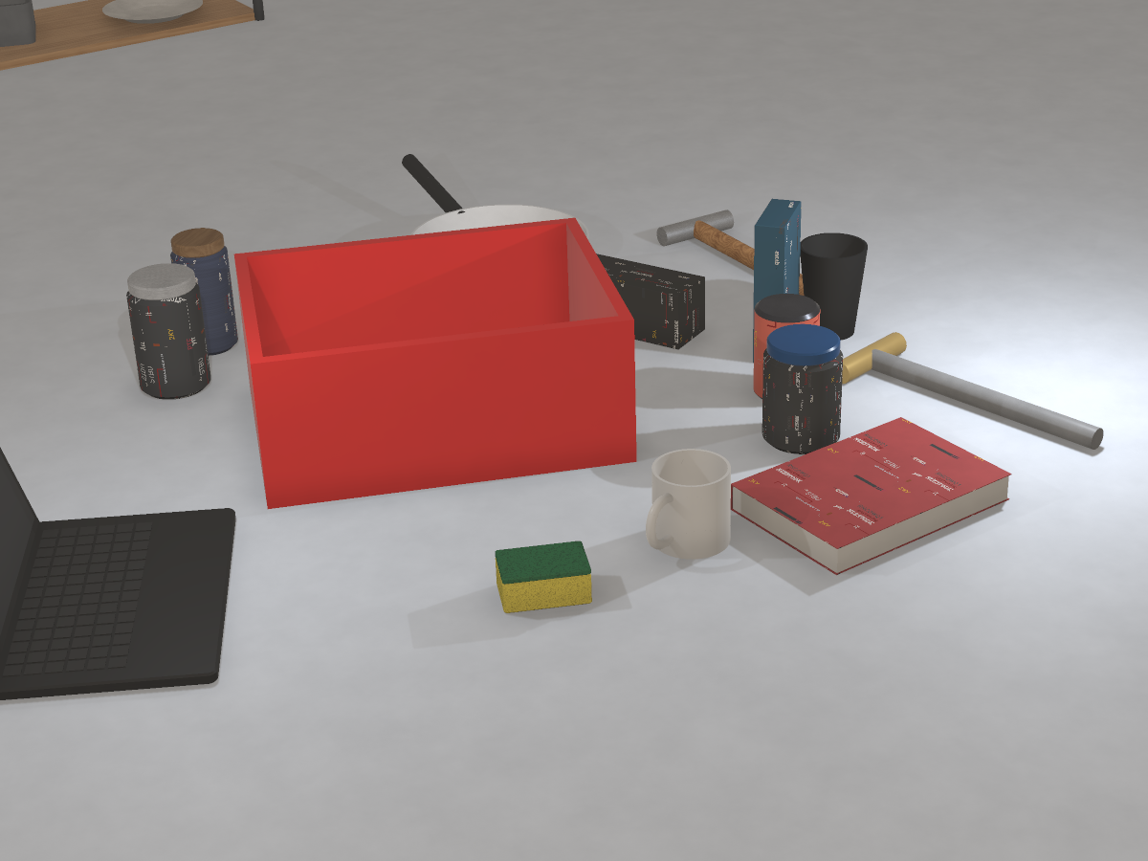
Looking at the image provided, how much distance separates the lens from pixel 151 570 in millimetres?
1952

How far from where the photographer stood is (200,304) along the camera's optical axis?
2294mm

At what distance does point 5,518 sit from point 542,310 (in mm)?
703

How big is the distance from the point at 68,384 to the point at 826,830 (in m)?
1.179

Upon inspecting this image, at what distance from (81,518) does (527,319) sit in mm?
596

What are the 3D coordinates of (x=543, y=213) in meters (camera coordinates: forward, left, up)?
(2.698, 0.041, 0.297)

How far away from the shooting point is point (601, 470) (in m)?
2.130

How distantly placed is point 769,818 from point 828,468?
0.540m

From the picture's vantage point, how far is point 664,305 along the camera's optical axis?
2.374m

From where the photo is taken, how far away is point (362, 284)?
90.30 inches

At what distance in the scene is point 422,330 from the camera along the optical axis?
91.97 inches

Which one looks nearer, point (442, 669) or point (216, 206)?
point (442, 669)

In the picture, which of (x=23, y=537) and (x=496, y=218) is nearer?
(x=23, y=537)

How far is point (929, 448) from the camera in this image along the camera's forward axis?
2087mm

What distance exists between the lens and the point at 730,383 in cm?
230.7

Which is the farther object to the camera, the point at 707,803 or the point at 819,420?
the point at 819,420

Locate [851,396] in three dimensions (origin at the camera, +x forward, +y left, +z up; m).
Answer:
(2.267, -0.320, 0.039)
